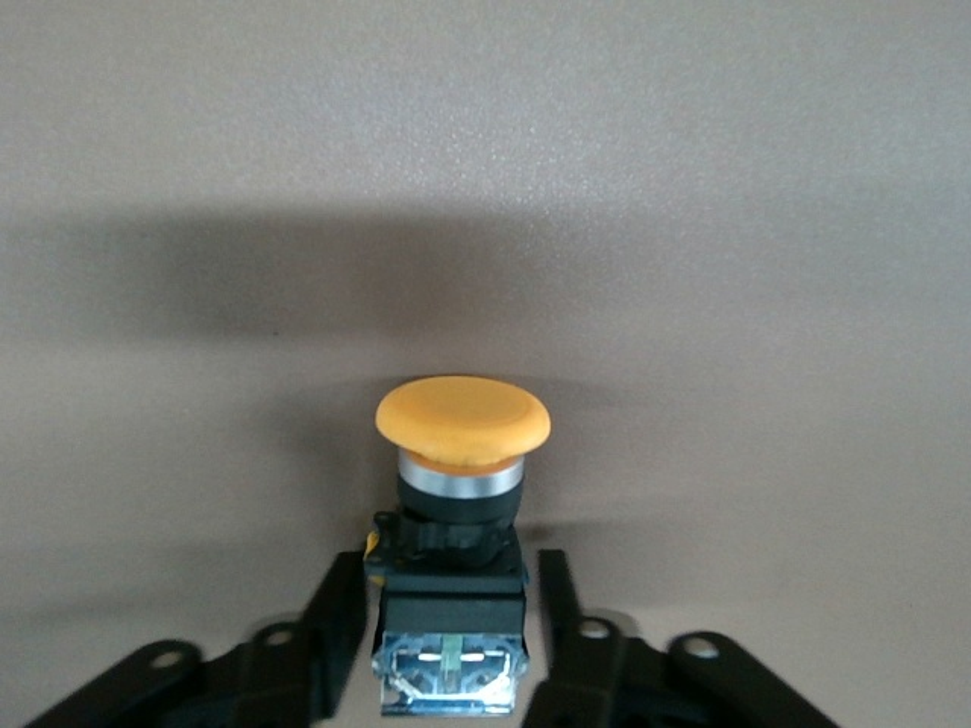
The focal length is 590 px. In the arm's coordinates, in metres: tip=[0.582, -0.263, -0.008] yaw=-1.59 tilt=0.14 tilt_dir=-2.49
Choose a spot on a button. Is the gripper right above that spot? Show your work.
Button: pixel (460, 417)
Where the gripper would land: (450, 579)
Offset right in the image ≈ 0.003 m
Offset up in the image ≈ 0.054 m
Image right, in the arm's axes = (cos(yaw), sin(yaw)) = (cos(-1.59), sin(-1.59)) = (-0.019, -1.000)
Image up, in the arm's axes = (-sin(yaw), cos(yaw)) = (1.000, -0.019)
Move = offset right × image right + offset up × image up = 0.003 × (-0.019, -1.000) + 0.054 × (1.000, -0.019) = (0.054, -0.004) m
New position = tip + move = (0.582, -0.263) + (0.054, -0.004) = (0.636, -0.267) m
Distance to move = √(0.054² + (-0.004)²) = 0.054 m
Lined up (within 0.02 m)? 0.054 ≥ 0.02, so no
